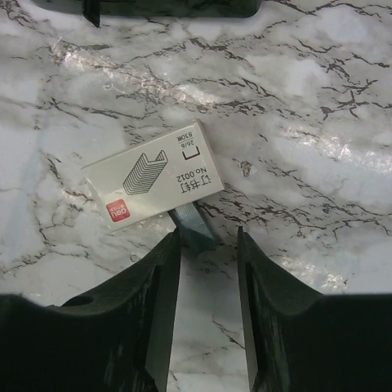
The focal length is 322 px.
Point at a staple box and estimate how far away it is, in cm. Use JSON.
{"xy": [153, 180], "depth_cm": 13.5}
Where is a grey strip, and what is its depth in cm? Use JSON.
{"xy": [194, 226], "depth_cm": 15.0}
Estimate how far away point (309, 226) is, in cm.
15.0
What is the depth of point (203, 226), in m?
0.150
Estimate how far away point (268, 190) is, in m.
0.148
